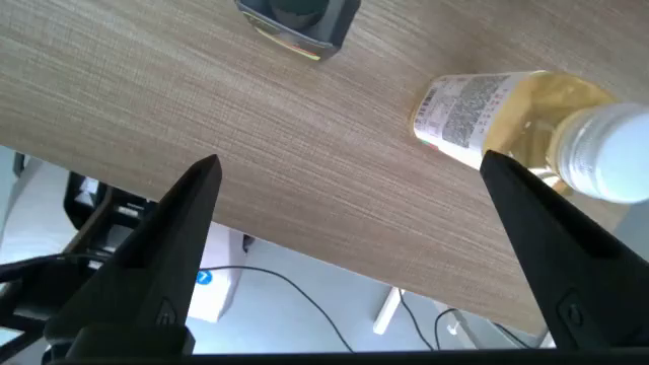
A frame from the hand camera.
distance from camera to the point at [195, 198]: 10.1 centimeters.
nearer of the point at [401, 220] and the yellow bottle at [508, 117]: The yellow bottle at [508, 117].
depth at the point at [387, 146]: 29.4 centimeters.
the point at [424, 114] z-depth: 27.1 centimeters.
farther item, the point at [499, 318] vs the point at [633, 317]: The point at [499, 318].
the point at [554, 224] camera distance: 8.6 centimeters.
